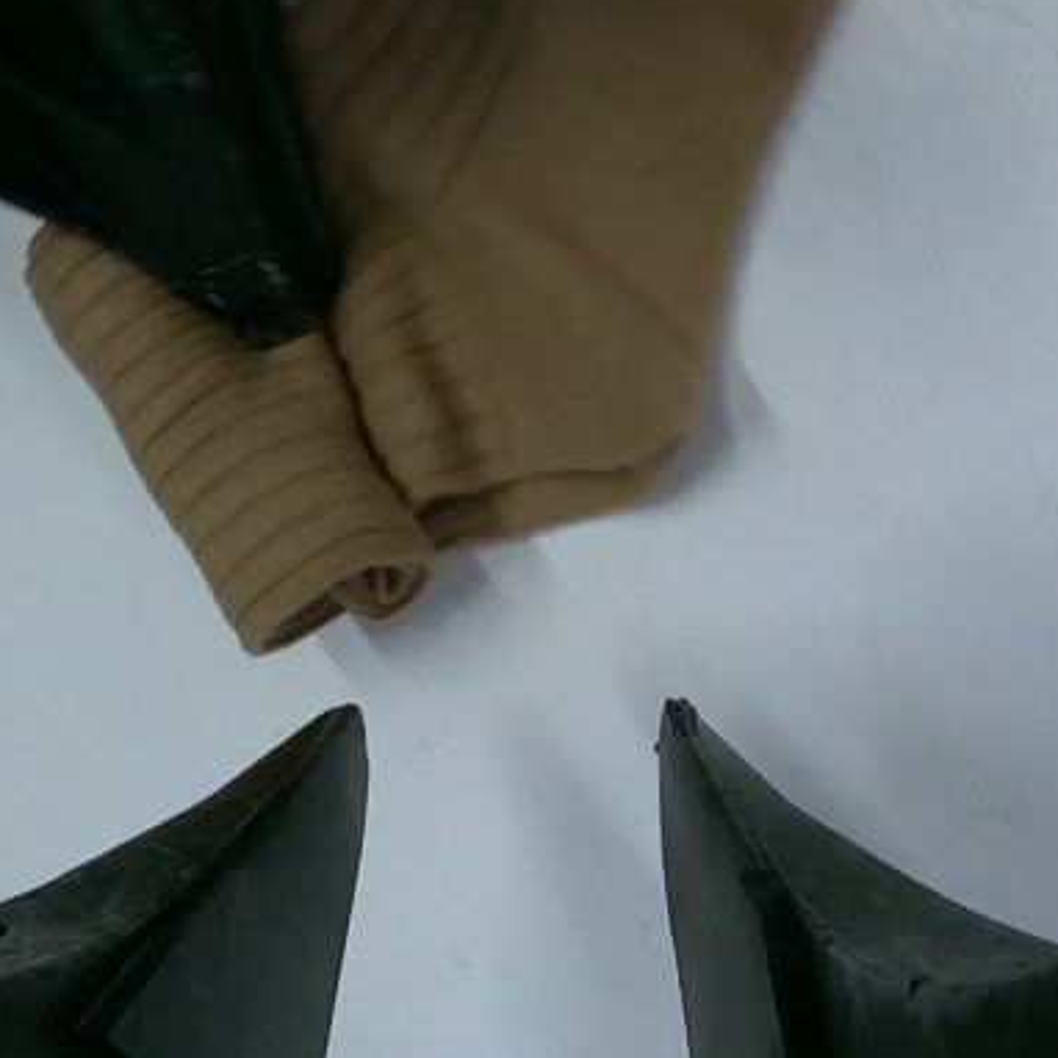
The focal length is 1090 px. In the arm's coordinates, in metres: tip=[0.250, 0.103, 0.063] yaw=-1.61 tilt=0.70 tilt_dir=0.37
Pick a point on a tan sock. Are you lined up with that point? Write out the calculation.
Tan sock: pixel (544, 117)
Where the gripper would land if it went straight down: (614, 631)
Gap right in the picture: about -0.010 m
Gap up in the picture: about 0.087 m
Picture right, in the arm's axes = (cos(yaw), sin(yaw)) = (cos(-1.61), sin(-1.61)) = (-0.039, -0.999)
Picture up, in the arm's axes = (-sin(yaw), cos(yaw)) = (0.999, -0.039)
Move = gap right * picture right + gap up * picture up = -0.010 * (-0.039, -0.999) + 0.087 * (0.999, -0.039) = (0.087, 0.007) m
Goal = tip + move = (0.250, 0.103) + (0.087, 0.007) = (0.337, 0.110) m
Length of the move = sqrt(0.087^2 + 0.007^2) = 0.087 m
Lined up (within 0.02 m)? 0.087 >= 0.02, so no
